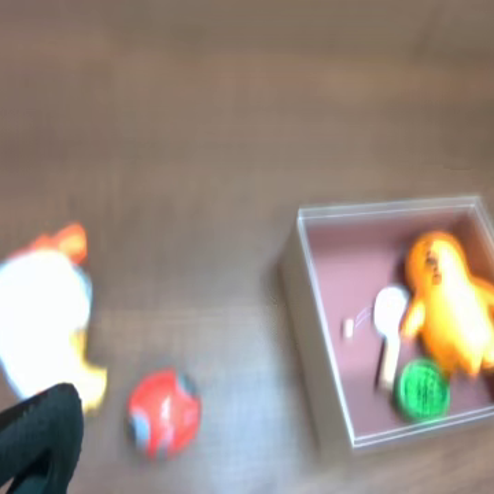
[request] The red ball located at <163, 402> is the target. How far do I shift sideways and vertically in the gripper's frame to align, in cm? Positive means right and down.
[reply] [-10.2, 17.7]
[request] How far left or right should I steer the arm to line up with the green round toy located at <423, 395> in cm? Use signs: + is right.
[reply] 11.2
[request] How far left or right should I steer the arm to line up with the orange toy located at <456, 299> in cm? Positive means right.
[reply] 14.6
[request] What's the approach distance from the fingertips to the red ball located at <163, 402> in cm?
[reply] 17.6
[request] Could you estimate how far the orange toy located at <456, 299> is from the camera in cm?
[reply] 42.2
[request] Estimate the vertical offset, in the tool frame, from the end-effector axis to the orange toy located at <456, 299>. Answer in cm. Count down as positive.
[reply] 15.7
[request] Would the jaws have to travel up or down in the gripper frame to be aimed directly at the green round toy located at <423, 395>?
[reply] down
